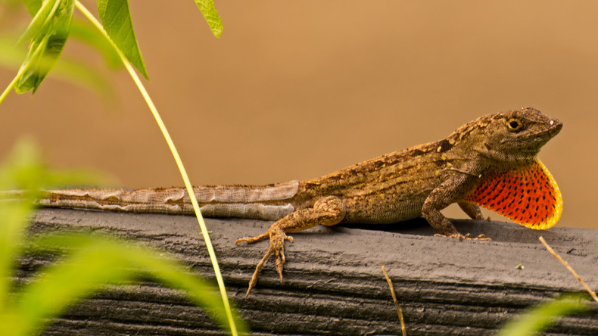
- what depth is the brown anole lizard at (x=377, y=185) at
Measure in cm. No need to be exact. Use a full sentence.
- The depth of the brown anole lizard at (x=377, y=185) is 23 centimeters.
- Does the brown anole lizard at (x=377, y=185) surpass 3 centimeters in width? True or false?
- False
